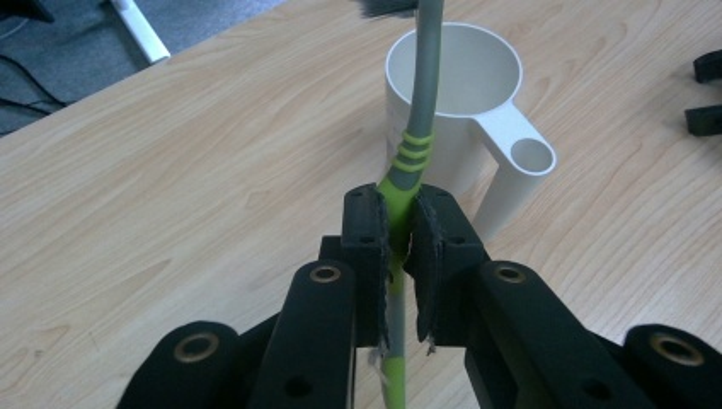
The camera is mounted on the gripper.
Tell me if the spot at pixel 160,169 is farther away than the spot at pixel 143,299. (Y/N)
Y
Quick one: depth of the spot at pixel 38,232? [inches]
approximately 10.7 inches
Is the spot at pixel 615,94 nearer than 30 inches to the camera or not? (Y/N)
Y
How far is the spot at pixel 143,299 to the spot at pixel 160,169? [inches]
approximately 4.1 inches
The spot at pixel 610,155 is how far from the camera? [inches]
approximately 11.4 inches
